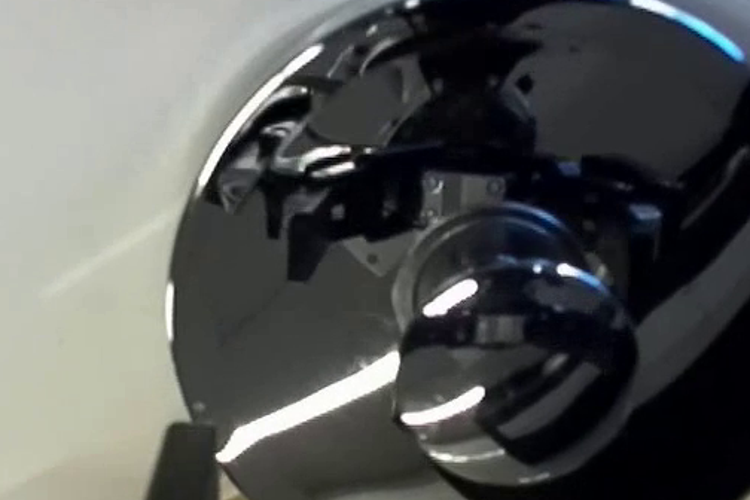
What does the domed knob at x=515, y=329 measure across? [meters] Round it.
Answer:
The domed knob at x=515, y=329: about 0.04 meters.
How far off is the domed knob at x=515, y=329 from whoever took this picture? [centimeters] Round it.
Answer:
20 centimeters, roughly.
